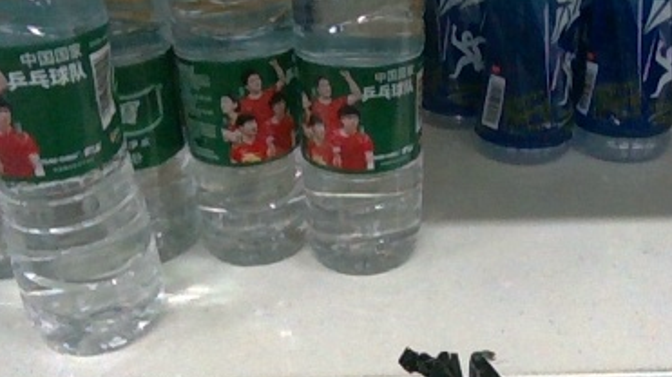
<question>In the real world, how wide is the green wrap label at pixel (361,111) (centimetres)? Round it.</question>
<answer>I'd say 6 cm.</answer>
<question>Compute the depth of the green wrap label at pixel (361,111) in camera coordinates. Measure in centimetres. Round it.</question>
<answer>Its depth is about 33 cm.</answer>
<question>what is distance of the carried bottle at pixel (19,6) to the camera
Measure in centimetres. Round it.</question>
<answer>26 cm from the camera.</answer>
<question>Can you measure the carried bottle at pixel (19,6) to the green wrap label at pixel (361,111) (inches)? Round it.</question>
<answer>~6 in</answer>
